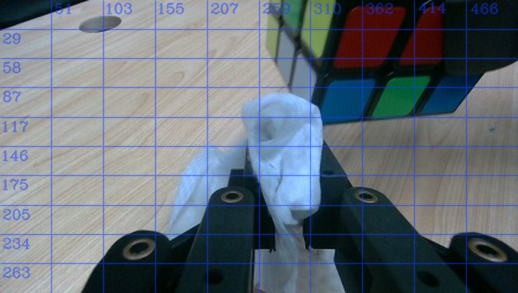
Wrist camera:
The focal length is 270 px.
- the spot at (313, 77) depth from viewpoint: 7.1 cm
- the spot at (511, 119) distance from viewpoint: 21.1 cm
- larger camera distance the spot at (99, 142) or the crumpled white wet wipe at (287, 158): the spot at (99, 142)
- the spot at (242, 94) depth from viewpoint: 23.3 cm
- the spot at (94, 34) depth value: 31.2 cm
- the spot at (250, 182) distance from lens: 8.1 cm
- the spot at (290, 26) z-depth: 8.4 cm
